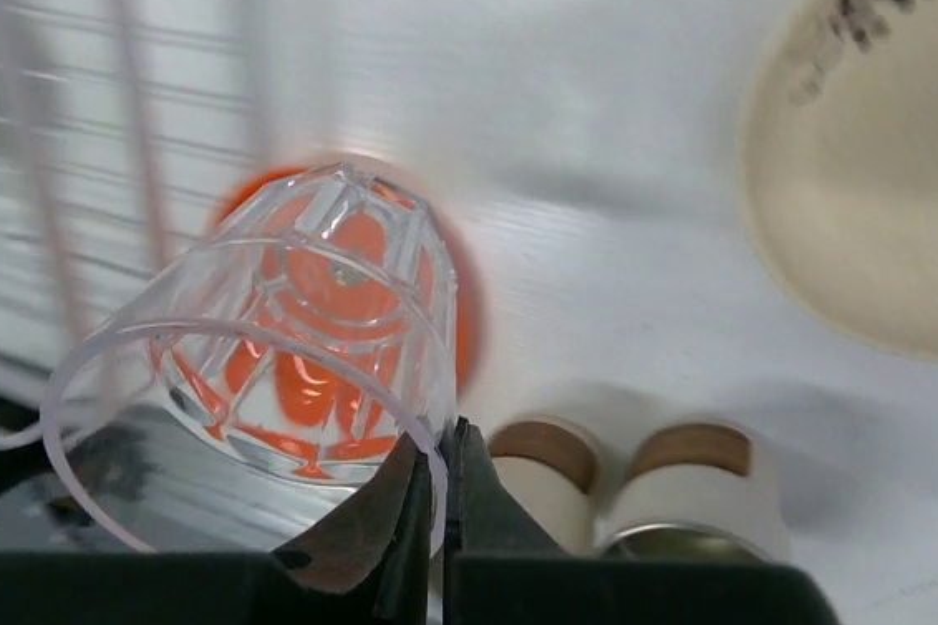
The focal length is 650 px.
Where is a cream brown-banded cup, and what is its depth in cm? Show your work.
Location: (698, 496)
Opposite edges: (618, 492), (778, 492)
Size in pixels = 778 - 618 = 160 px
Physical size ≈ 6.4 cm
Distance = focal length × physical size / size in pixels = 650 × 6.4 / 160 = 26.0 cm
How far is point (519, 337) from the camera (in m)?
0.316
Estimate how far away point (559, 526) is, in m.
0.264
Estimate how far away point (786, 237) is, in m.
0.244
